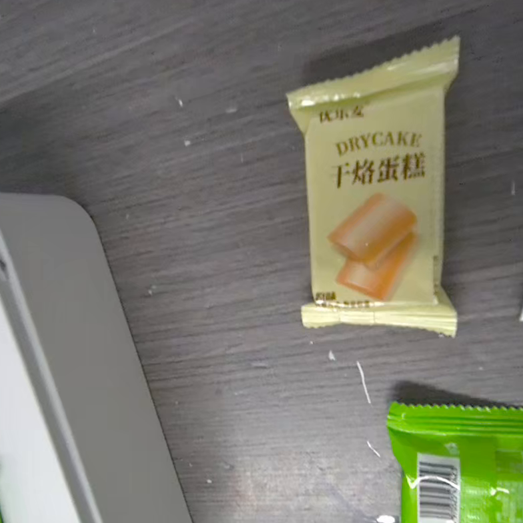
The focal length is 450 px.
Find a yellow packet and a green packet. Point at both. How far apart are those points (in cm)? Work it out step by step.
Yellow packet: pixel (373, 119), depth ≈ 14.7 cm
Green packet: pixel (466, 452), depth ≈ 16.4 cm
Gap in the image plane ≈ 11.3 cm
Depth gap = 16.4 - 14.7 = 1.7 cm
Distance = sqrt(gap in the image plane^2 + depth gap^2) = sqrt(11.3^2 + 1.7^2) = 11.4 cm
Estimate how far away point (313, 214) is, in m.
0.158
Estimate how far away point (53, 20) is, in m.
0.187
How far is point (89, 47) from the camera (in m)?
0.185
